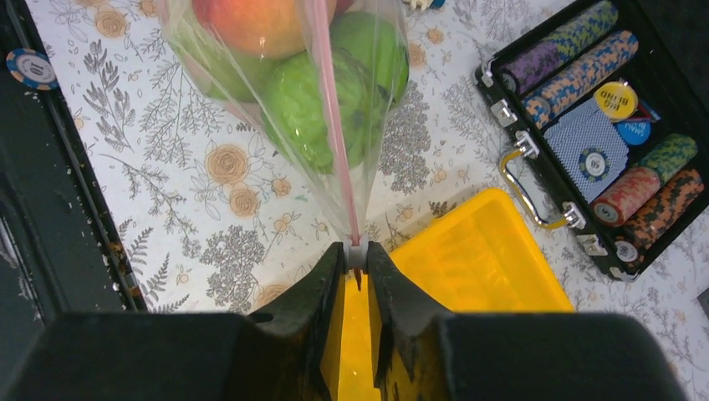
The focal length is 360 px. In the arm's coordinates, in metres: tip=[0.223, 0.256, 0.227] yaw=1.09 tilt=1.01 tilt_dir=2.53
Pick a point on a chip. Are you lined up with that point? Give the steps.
Chip: pixel (28, 63)
Where the gripper would land if lowered straight down: (313, 248)
Gap right in the picture ~ -0.263 m
Gap up in the picture ~ 0.169 m
Picture right, in the arm's axes = (cos(yaw), sin(yaw)) = (cos(1.09), sin(1.09)) = (0.462, 0.887)
Picture up, in the arm's axes = (-sin(yaw), cos(yaw)) = (-0.887, 0.462)
Move = gap right * picture right + gap up * picture up = -0.263 * (0.462, 0.887) + 0.169 * (-0.887, 0.462) = (-0.271, -0.155) m
New position = tip + move = (0.223, 0.256) + (-0.271, -0.155) = (-0.048, 0.101) m
Distance to move = sqrt((-0.271)**2 + (-0.155)**2) = 0.312 m
Lined up (within 0.02 m)? 0.312 >= 0.02, so no
